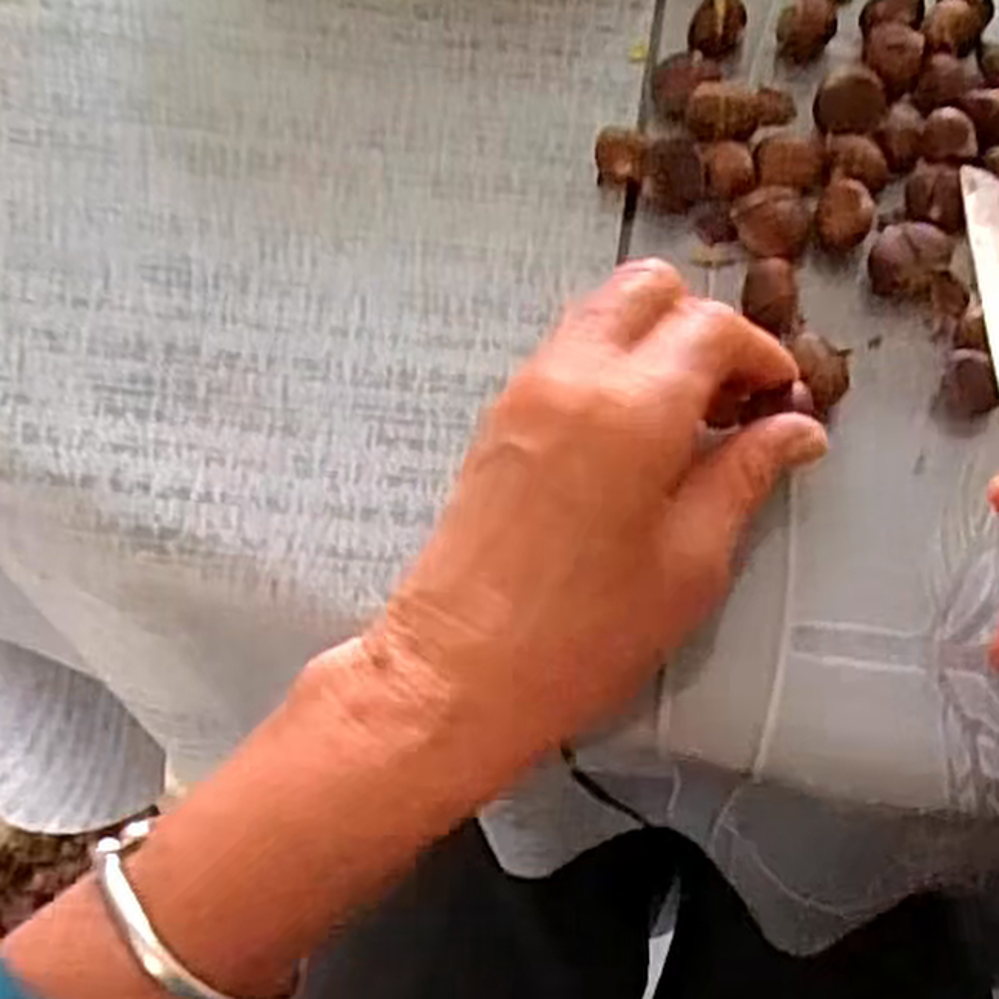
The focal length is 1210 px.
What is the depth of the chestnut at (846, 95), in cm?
39.6
